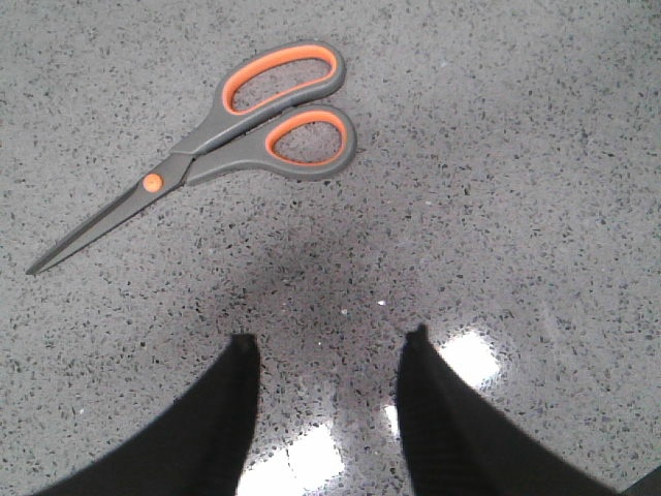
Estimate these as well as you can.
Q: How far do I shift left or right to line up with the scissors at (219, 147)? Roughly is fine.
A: About 6 cm to the left, I think.
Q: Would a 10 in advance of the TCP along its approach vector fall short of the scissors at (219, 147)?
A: No
